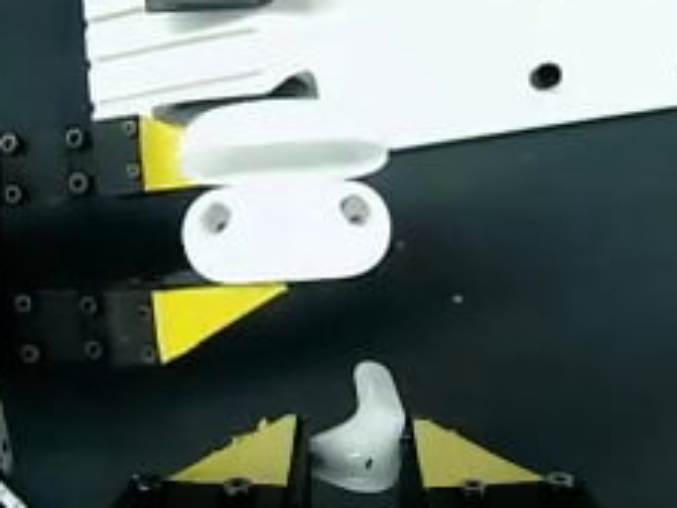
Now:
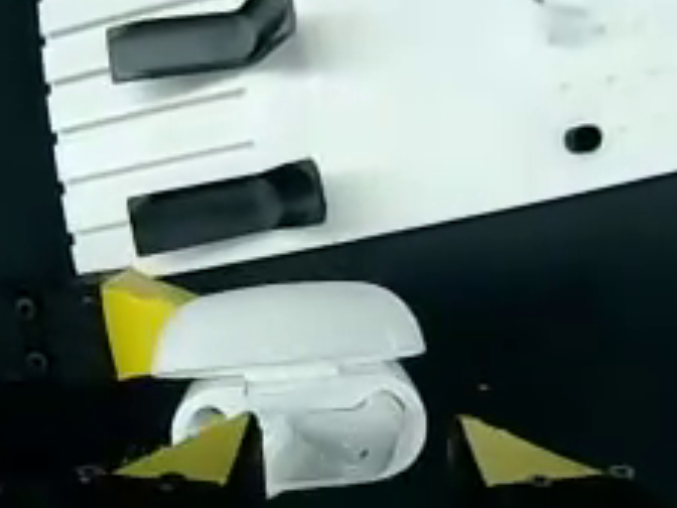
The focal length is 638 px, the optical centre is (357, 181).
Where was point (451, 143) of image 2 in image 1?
[431, 76]
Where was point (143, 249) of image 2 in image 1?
hidden
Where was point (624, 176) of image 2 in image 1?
[583, 114]
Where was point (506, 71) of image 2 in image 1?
[479, 18]
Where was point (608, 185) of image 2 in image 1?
[569, 121]
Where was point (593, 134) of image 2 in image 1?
[554, 72]
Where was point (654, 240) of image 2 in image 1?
[613, 172]
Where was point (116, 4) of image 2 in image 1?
out of view
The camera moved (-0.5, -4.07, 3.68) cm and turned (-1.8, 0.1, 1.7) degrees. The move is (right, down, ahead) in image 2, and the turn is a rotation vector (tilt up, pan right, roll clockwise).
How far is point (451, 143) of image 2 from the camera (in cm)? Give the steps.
In image 1: (431, 76)
Lens distortion: small
With the camera's turn undone = (431, 76) rotated by (1.8, -0.1, -1.7) degrees = (427, 53)
Parallax in y = 53 − 143 = -90 px
Pixels from centre = 53 − 181 = -128 px
Depth = (focal length × move down − pixels from centre × move ahead) ÷ parallax = (638 × (-4.07) − (-128) × 3.68) ÷ (-90) = (-2596.66 − (-471.04)) ÷ (-90) = -2125.62 ÷ (-90) = 23.6 cm
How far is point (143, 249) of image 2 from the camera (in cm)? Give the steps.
In image 1: hidden, so can't triangulate
Depth by eye ≈ 20.7 cm
